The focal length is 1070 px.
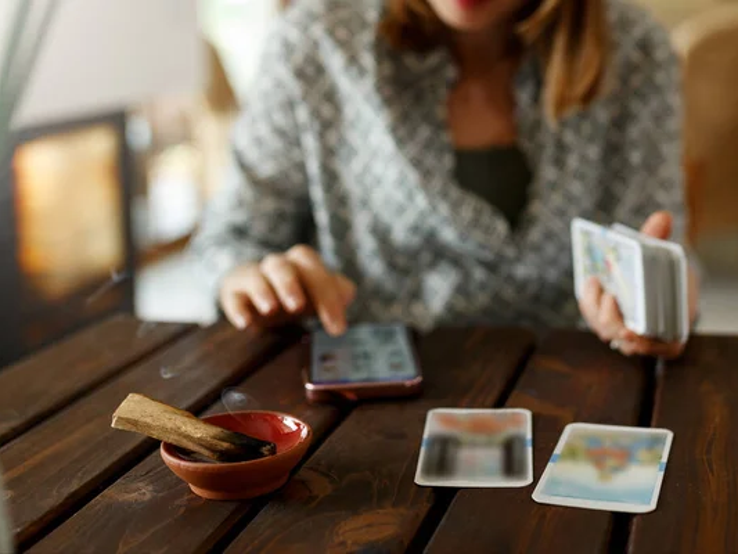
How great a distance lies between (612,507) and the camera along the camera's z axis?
764 mm

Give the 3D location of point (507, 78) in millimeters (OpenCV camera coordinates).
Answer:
(201, -289, 1562)

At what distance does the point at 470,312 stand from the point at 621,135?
33 centimetres

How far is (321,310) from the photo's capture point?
3.79ft

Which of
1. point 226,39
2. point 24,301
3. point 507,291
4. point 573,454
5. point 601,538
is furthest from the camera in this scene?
point 226,39

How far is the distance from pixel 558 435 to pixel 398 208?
64 cm

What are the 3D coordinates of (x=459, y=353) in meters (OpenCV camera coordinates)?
(0.10, 0.08, 1.14)

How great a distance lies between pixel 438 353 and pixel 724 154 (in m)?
2.33

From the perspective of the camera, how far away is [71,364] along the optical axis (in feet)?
3.73

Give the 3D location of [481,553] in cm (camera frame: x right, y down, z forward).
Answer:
(7, 18, 71)

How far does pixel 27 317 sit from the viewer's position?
2.49 meters

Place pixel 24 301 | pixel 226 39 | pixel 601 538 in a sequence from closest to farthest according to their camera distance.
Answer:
1. pixel 601 538
2. pixel 24 301
3. pixel 226 39

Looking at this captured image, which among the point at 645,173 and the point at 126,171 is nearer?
the point at 645,173

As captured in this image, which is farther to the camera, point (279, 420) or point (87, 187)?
point (87, 187)

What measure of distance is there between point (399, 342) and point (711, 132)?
231 centimetres

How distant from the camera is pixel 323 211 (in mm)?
1524

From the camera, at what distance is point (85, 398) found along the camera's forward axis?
40.8 inches

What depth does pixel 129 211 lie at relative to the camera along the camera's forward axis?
292 centimetres

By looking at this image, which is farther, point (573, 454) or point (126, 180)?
point (126, 180)

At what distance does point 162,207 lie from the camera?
413 centimetres

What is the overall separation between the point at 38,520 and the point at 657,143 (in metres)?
1.04

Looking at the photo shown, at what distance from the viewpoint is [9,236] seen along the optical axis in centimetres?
244

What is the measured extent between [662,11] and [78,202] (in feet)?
6.40
